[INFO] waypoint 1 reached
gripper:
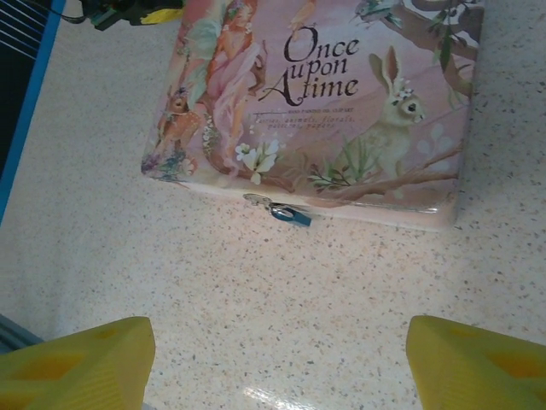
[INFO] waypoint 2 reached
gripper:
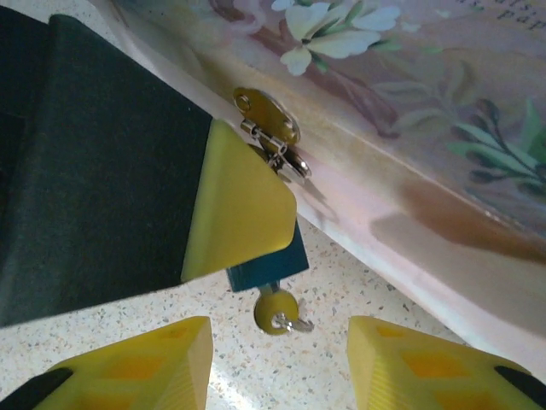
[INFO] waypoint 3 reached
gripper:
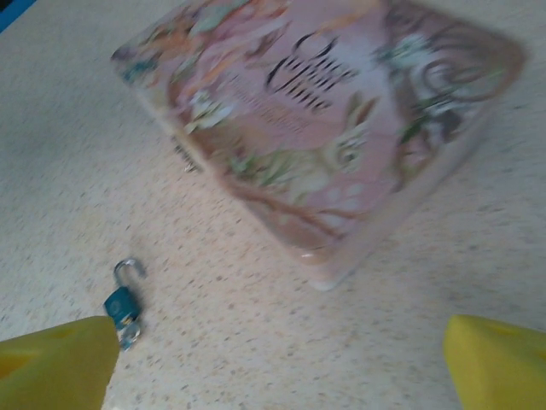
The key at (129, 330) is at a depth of 25.0 cm.
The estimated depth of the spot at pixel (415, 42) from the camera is 20.4 cm.
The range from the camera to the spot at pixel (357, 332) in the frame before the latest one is 8.4 cm.
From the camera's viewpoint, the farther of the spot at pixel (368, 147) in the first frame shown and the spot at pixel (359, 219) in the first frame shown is the spot at pixel (359, 219) in the first frame shown.
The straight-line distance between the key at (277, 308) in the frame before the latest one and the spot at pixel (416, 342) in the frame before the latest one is 4.3 cm.
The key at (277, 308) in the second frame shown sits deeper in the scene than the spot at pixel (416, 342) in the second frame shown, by 3.0 cm.
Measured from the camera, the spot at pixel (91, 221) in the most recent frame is 31.1 cm away.
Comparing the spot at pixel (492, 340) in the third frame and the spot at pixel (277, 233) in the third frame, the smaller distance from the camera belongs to the spot at pixel (492, 340) in the third frame.
